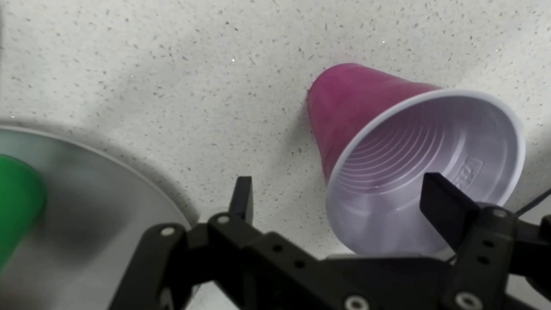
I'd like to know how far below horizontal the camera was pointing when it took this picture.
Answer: 60 degrees
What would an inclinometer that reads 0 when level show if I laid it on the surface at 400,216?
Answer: 80 degrees
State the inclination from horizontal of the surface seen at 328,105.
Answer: 81 degrees
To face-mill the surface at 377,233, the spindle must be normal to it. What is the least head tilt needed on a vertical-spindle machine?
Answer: 78 degrees
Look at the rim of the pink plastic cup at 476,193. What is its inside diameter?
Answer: 86 mm
